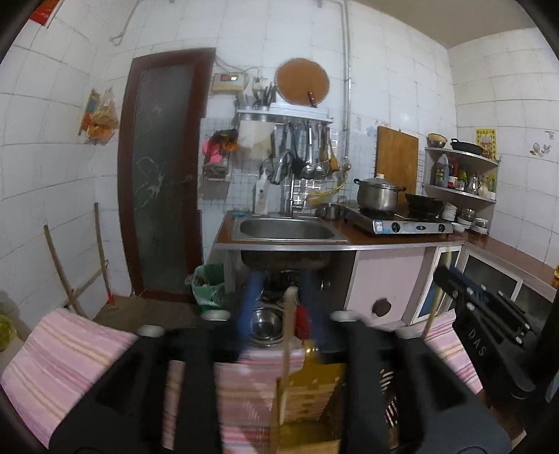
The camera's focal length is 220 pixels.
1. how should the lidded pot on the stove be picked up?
Grip both side handles and keep it level so the lid stays on, and treat it as hot until checked.
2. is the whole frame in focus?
No, the dark shapes along the bottom are badly blurred while the kitchen behind is fairly sharp.
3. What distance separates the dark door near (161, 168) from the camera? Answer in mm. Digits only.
1245
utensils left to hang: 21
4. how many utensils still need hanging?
21 utensils
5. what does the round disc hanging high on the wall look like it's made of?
wood, by the look of it
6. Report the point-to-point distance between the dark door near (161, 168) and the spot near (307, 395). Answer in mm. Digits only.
1452
